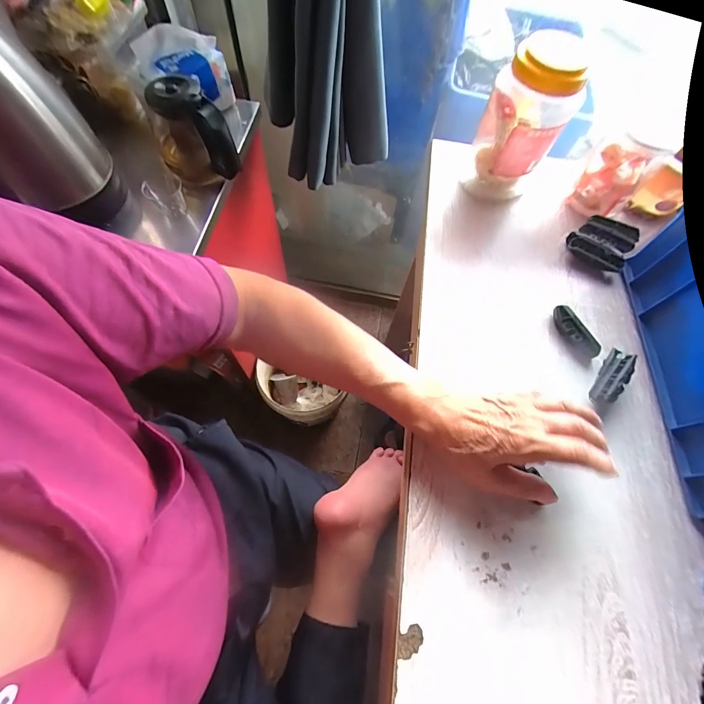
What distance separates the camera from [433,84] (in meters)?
0.798

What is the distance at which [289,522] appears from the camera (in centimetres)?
48.5

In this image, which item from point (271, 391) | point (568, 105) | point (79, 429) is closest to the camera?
point (79, 429)

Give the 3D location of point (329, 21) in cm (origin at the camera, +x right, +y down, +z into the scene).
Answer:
(-2.5, -36.9, 37.9)

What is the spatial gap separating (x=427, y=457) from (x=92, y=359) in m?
0.300

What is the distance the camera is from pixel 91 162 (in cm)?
51.3

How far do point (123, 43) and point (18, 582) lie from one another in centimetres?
76.9

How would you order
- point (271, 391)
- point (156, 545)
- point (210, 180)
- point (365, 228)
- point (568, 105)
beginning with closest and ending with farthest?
point (156, 545), point (568, 105), point (210, 180), point (271, 391), point (365, 228)

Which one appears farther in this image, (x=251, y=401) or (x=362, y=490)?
(x=251, y=401)

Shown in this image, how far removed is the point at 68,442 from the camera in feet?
0.657

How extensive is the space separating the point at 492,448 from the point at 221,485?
327mm

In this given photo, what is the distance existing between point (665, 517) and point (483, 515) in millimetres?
188

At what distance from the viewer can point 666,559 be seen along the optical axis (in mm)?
326

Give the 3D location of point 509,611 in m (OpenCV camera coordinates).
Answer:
(0.139, 0.229, 0.301)

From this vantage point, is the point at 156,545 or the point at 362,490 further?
the point at 362,490

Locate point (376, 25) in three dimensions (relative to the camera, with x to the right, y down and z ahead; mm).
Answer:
(28, -379, 395)

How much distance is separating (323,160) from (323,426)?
81.6cm

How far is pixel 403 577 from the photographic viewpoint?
308mm

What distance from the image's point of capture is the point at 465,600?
303 millimetres

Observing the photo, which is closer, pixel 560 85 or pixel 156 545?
pixel 156 545

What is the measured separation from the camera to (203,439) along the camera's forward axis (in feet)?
1.482

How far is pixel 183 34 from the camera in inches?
23.47

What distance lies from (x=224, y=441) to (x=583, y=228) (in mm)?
577
